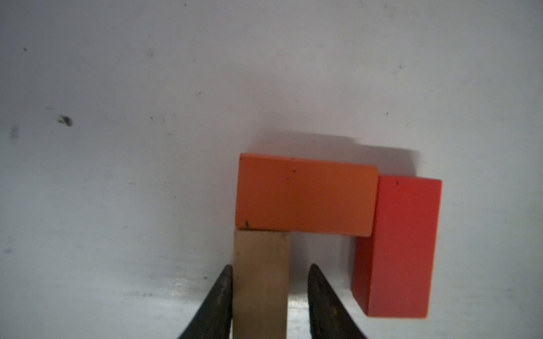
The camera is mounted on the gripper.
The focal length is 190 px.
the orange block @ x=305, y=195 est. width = 28 mm
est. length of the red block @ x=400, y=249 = 58 mm
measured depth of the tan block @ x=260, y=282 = 81 mm
